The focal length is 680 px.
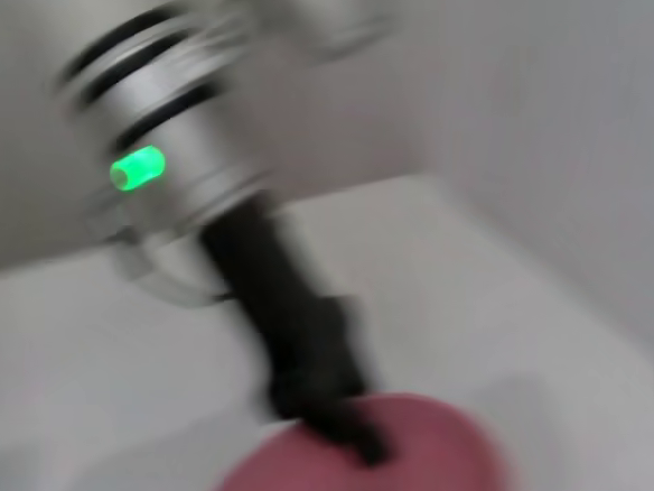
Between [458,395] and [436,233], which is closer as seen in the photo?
[458,395]

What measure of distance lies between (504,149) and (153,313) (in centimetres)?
35.0

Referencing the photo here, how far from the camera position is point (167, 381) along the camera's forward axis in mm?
545

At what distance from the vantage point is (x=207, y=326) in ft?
1.977

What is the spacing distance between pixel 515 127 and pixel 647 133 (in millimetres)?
133

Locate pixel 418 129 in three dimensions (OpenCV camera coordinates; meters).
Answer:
(0.097, -0.123, 0.717)

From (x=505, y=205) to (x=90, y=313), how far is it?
39.8 centimetres

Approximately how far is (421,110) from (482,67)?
11.7 centimetres

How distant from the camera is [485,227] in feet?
2.239

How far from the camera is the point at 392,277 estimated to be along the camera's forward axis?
2.101 ft

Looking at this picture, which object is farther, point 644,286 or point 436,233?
point 436,233

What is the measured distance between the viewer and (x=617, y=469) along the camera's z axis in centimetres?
43.3

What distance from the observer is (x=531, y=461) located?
17.35 inches

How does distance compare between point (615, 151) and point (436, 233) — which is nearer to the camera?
point (615, 151)

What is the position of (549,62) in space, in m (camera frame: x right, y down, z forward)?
(0.169, -0.140, 0.517)

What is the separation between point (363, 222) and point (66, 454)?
0.379 meters

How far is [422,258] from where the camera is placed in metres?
0.664

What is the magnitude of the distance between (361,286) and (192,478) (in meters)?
0.243

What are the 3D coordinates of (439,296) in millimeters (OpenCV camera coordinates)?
(101, 46, 605)

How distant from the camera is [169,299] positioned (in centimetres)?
64.1

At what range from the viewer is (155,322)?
0.616 meters
